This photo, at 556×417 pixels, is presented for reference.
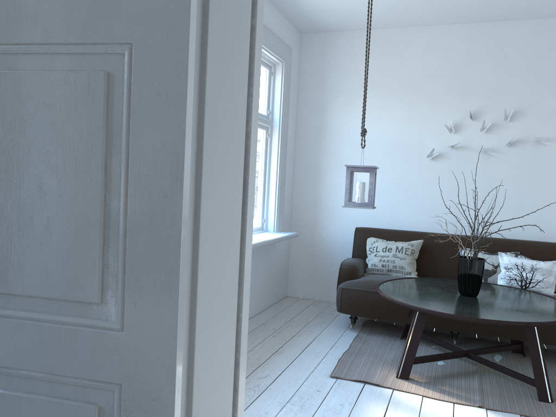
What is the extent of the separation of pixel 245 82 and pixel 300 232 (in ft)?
13.1

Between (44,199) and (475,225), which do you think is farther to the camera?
(475,225)

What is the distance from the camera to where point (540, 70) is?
14.2 feet

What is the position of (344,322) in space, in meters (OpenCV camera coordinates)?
(0.60, 0.95, 4.34)

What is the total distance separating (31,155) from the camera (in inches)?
41.2

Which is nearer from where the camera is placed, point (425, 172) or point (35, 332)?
point (35, 332)

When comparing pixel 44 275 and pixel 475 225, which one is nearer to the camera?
pixel 44 275

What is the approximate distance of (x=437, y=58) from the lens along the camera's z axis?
4.61 metres

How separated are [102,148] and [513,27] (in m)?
4.48

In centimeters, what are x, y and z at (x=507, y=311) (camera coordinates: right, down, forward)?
(143, 59, 301)

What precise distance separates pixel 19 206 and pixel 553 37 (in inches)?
184

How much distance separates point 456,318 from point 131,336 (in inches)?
91.0

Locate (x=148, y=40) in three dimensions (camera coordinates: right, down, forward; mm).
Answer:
(-263, -358, 977)

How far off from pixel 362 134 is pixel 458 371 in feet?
5.95

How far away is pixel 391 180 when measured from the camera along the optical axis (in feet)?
15.8

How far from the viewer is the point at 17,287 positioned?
107cm

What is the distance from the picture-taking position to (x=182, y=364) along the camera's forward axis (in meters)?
1.06

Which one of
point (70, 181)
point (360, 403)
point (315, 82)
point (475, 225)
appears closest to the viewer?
point (70, 181)

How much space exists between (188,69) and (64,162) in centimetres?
34

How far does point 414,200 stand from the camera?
475 cm

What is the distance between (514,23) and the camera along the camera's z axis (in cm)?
437

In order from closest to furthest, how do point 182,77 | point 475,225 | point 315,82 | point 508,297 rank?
1. point 182,77
2. point 508,297
3. point 475,225
4. point 315,82

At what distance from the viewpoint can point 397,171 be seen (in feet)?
15.7
